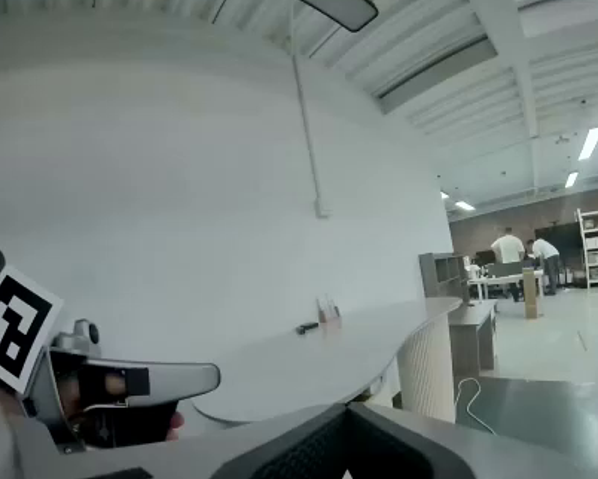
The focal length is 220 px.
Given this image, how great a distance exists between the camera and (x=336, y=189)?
127.3cm

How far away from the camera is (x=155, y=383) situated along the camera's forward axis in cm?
13.3

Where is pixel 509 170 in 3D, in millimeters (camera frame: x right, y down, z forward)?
(3555, -1455, 2902)

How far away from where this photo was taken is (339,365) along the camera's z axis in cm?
44.4

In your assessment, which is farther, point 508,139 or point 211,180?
point 508,139

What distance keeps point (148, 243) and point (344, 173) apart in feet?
3.501

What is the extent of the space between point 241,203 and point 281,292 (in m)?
0.403

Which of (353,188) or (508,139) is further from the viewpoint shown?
(508,139)

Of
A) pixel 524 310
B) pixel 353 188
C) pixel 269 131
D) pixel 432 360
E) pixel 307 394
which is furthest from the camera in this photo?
pixel 524 310

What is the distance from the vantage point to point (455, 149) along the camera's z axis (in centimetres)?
262.8

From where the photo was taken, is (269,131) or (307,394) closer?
(307,394)

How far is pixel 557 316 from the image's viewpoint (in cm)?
166.8

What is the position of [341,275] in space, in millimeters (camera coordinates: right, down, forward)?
(215, 186, 1133)

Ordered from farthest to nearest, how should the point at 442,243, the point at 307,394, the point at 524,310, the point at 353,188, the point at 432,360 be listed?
the point at 524,310 → the point at 442,243 → the point at 353,188 → the point at 432,360 → the point at 307,394

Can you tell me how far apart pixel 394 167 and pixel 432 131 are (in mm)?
1238

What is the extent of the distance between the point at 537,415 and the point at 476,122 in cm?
294.4

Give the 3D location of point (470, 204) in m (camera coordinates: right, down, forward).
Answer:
(3.498, -0.903, 3.876)

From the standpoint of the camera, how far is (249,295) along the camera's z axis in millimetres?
864

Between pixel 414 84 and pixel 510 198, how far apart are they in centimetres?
393.0

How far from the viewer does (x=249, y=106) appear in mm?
1092

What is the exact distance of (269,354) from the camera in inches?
24.76

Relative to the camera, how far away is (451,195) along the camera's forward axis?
3.860 meters

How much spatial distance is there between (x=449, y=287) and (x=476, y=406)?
105.7cm
